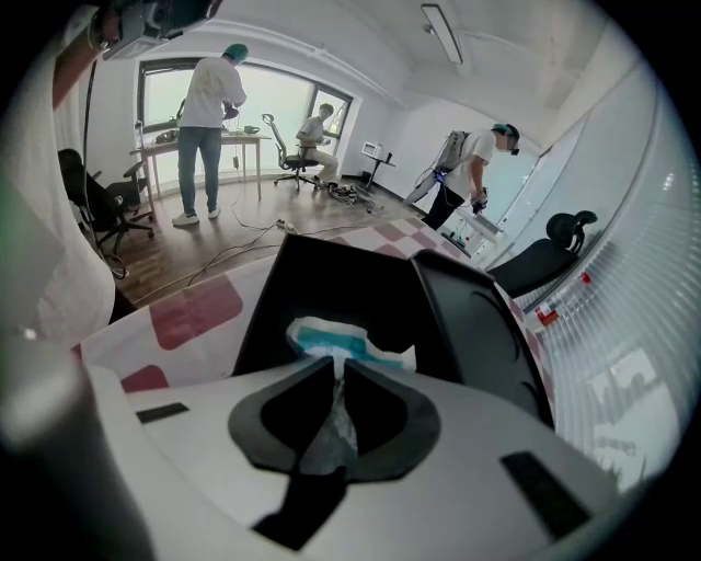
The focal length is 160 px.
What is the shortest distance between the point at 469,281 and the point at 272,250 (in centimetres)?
150.9

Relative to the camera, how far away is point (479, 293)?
0.16 m

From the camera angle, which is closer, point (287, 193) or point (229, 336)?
point (229, 336)

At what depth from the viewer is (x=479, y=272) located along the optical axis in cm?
17.0

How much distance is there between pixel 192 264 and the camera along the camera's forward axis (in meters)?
1.05

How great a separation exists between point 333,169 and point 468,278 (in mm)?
2973

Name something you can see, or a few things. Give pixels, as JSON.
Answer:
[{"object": "black box", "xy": [319, 274]}]

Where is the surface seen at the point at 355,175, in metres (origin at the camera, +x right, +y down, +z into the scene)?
(0.299, -2.687, 3.821)

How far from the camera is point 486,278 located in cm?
17.4

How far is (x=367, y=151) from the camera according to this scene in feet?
9.46

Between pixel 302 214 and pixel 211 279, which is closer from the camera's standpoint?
pixel 211 279

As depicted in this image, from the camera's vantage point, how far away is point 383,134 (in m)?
3.23

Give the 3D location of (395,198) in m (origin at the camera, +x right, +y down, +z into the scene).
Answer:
(1.335, -2.089, 3.870)

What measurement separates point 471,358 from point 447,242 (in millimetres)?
461

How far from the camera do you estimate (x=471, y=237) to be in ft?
3.89

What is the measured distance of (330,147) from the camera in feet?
10.18

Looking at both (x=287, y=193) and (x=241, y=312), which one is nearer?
(x=241, y=312)

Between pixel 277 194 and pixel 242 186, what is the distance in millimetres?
591
